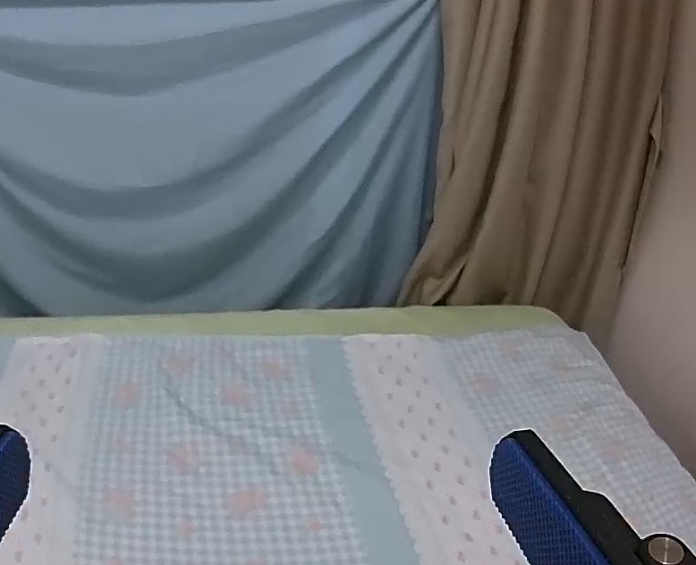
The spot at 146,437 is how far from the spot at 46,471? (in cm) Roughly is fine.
Looks like 16 centimetres.

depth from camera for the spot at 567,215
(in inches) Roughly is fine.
43 inches.

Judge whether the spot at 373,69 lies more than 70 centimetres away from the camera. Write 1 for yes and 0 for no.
1

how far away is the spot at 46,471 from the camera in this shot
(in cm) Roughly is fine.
Around 66 centimetres.

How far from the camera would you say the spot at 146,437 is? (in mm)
It's roughly 751 millimetres from the lens.

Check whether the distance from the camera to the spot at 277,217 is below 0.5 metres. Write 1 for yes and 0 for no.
0

